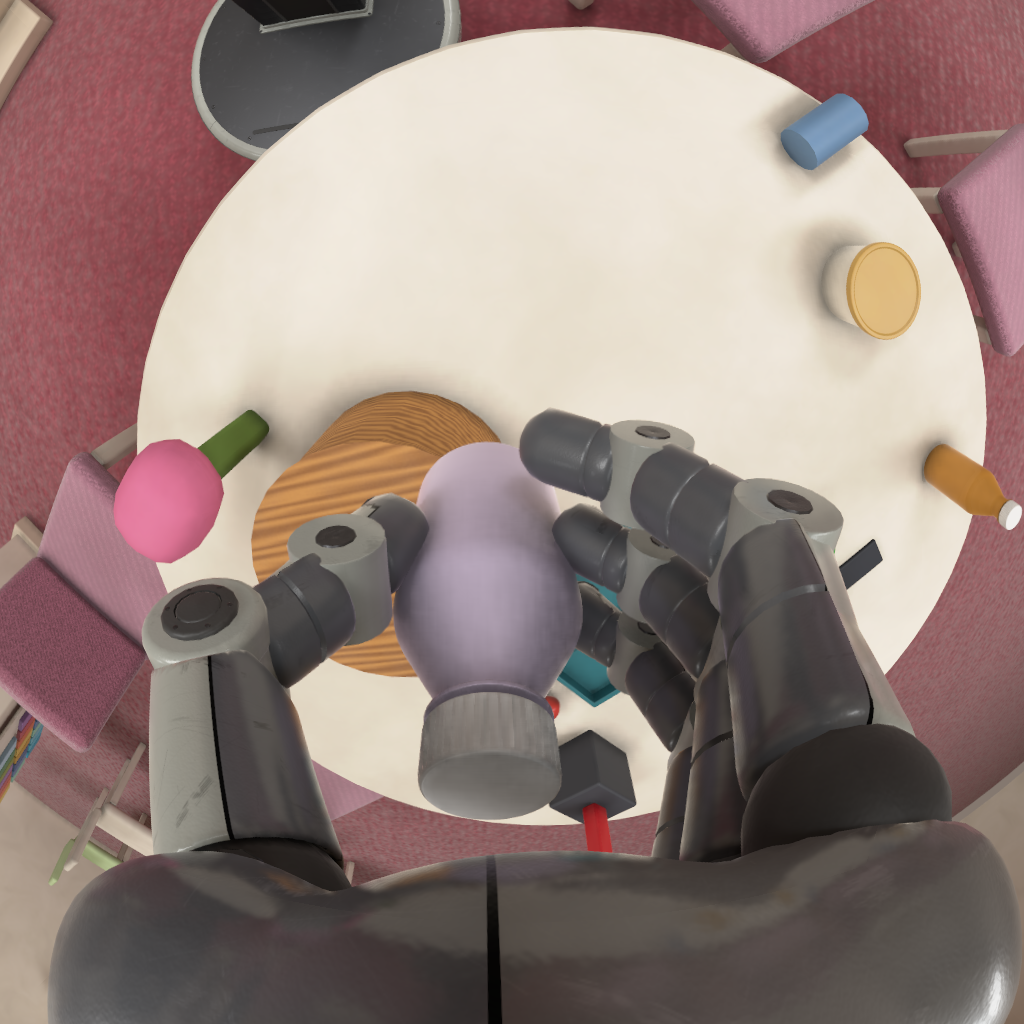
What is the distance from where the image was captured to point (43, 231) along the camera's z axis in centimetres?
100.1

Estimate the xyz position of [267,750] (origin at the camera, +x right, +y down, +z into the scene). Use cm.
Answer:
(-3.9, 3.8, 7.0)

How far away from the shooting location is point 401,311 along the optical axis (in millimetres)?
534

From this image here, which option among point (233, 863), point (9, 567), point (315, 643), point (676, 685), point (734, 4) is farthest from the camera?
point (9, 567)

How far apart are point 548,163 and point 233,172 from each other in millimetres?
1075

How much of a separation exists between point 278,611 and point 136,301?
160.6 centimetres

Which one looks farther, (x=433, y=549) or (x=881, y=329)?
(x=881, y=329)

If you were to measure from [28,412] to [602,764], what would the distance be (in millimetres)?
2087

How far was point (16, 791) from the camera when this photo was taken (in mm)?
2618

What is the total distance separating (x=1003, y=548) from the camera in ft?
5.404

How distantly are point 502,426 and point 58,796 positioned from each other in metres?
4.836

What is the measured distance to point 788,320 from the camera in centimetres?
53.9

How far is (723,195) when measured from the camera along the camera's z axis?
1.551ft

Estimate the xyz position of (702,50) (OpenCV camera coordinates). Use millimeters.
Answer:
(209, -507, 389)

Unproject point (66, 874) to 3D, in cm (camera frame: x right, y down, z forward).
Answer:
(-383.1, 311.7, 252.8)

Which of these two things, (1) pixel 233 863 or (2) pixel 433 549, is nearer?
(1) pixel 233 863

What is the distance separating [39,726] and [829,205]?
308.2 cm

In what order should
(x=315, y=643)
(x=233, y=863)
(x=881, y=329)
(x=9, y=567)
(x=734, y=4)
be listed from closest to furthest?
(x=233, y=863)
(x=315, y=643)
(x=881, y=329)
(x=734, y=4)
(x=9, y=567)

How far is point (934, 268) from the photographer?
0.491m

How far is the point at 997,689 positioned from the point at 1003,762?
179.6 cm

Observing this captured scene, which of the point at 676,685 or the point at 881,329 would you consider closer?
the point at 676,685

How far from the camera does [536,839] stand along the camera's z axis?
2.452 metres

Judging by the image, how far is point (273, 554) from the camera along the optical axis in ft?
1.528
